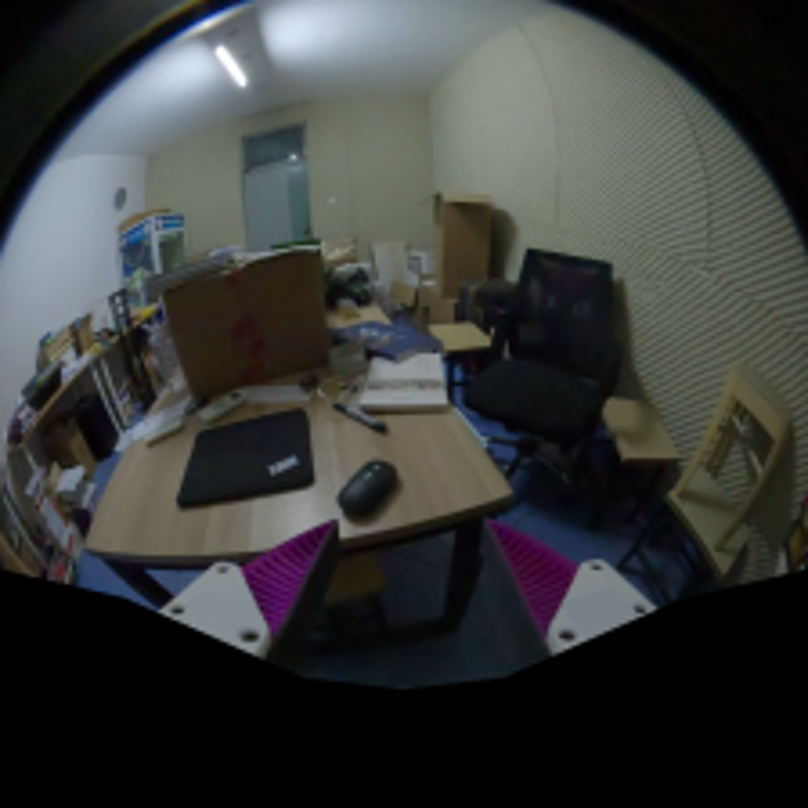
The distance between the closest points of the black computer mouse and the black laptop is 7.4 cm.
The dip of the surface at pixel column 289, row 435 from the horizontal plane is 2°.
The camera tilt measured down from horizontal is 33°.
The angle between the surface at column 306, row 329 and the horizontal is 89°.
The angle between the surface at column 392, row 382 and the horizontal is 1°.
